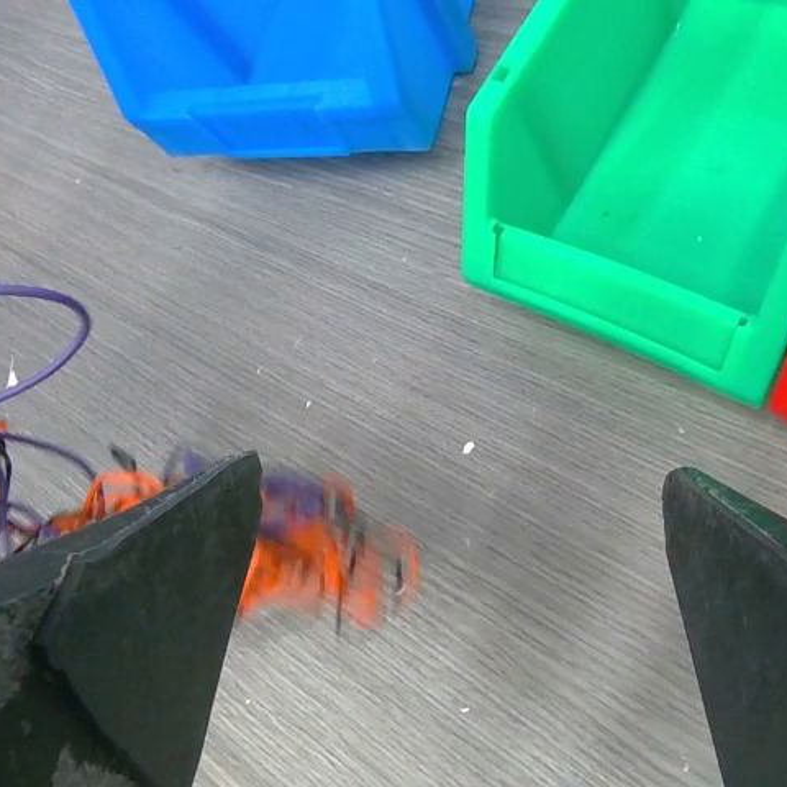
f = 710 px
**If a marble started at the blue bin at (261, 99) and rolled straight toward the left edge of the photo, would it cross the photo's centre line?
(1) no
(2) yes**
(1)

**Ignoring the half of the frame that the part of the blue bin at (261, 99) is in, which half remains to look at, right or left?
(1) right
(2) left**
(1)

